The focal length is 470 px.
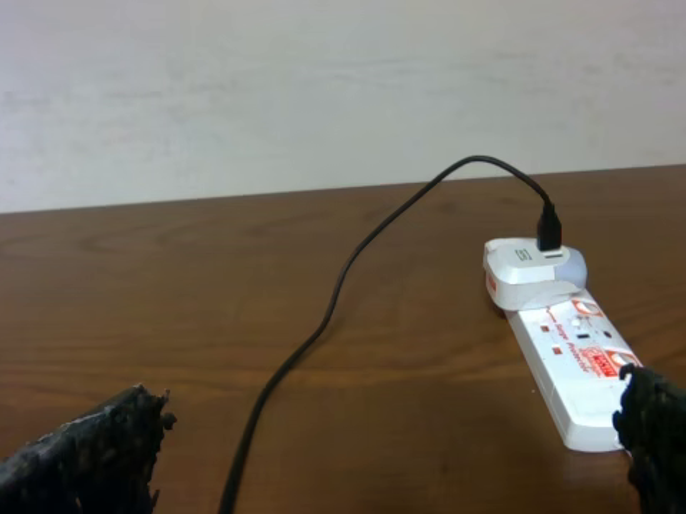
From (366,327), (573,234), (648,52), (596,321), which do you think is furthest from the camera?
(648,52)

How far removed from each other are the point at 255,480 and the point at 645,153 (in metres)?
0.613

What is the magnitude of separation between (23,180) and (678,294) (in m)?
0.757

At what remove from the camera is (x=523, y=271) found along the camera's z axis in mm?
320

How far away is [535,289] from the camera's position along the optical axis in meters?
0.323

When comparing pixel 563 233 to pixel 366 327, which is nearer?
pixel 366 327

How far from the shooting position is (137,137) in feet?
1.971

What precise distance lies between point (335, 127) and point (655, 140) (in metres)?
0.420

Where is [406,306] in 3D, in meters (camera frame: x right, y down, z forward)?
(0.054, 0.042, 0.389)

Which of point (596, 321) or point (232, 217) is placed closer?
point (596, 321)

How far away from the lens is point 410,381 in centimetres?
31.8

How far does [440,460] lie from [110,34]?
561 mm

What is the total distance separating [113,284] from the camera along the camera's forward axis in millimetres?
471

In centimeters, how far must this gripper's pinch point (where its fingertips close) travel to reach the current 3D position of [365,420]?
21.2

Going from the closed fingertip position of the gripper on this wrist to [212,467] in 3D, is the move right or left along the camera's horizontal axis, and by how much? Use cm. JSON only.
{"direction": "left", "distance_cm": 8.4}

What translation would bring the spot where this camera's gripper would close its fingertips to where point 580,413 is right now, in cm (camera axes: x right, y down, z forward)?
(12.7, 5.4, 15.6)

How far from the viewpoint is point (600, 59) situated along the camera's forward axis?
1.738 feet

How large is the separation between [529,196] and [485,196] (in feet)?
0.170

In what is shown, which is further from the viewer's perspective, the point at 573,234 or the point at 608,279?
the point at 573,234

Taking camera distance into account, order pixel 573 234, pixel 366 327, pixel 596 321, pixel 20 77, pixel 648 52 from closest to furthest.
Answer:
pixel 596 321, pixel 366 327, pixel 573 234, pixel 648 52, pixel 20 77

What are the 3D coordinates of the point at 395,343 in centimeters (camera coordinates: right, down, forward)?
(4.0, 6.6, 35.2)

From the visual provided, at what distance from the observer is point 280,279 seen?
446 millimetres

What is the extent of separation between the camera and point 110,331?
40.7cm

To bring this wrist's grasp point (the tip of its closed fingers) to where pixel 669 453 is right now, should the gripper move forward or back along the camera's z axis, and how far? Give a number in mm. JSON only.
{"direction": "back", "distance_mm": 19}

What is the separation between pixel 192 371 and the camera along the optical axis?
35.3 centimetres

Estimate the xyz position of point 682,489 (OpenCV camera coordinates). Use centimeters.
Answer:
(5.9, 4.0, 7.6)

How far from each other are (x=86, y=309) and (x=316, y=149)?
319 millimetres
